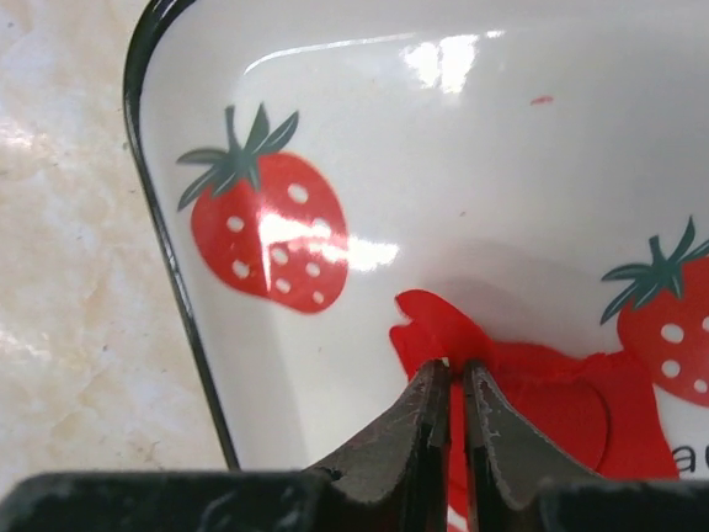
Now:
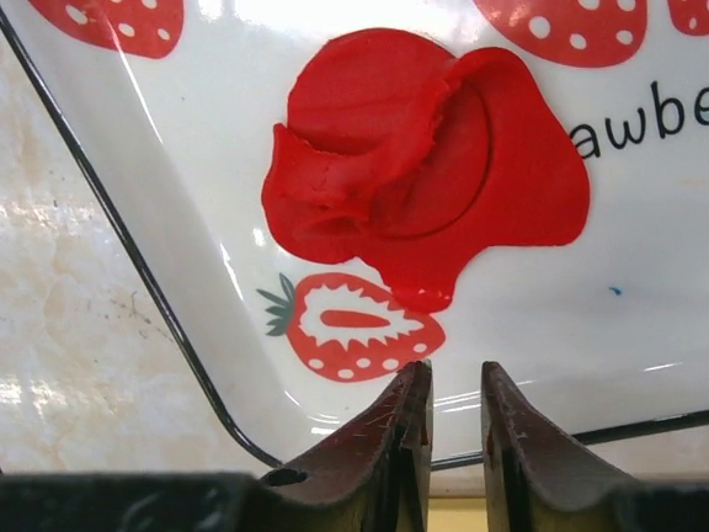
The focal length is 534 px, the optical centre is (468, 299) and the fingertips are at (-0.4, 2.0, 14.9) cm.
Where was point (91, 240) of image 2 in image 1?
[130, 388]
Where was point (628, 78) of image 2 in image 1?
out of view
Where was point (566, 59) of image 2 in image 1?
[687, 396]
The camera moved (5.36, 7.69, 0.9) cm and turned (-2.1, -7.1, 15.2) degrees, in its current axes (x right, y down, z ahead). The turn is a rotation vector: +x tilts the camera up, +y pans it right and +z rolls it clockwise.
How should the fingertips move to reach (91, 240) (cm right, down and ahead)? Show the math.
Match in image 1: (130, 388)
Lens distortion: small
With the camera's turn undone = (130, 388) rotated by (2.1, 7.1, -15.2) degrees = (247, 434)
Disparity in y = 434 − 240 = 194 px
Pixels from centre = 434 − 299 = 135 px
Depth = (focal length × move down − pixels from centre × move ahead) / disparity = (534 × 7.69 − 135 × 0.9) / 194 = (4106.46 − 121.5) / 194 = 3984.96 / 194 = 20.5 cm
Right of the camera ≈ -14.6 cm
Down from the camera ≈ -2.3 cm
Offset = (right, down, depth) − fingertips = (-14.6, -2.3, 20.5) − (-0.4, 2.0, 14.9) = (-14.2, -4.3, 5.6) cm
Between the fingers? no
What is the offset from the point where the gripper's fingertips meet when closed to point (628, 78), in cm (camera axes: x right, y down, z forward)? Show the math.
Match in image 1: out of view, so can't triangulate
Depth ≈ 15.6 cm
Right of the camera = (x − centre x) × depth / focal length = (628 − 468) × 15.6 / 534 = 4.7 cm
Down from the camera = (y − centre y) × depth / focal length = (78 − 299) × 15.6 / 534 = -6.5 cm
Offset = (right, down, depth) − fingertips = (4.7, -6.5, 15.6) − (-0.4, 2.0, 14.9) = (5.1, -8.5, 0.7) cm
Between the fingers? no
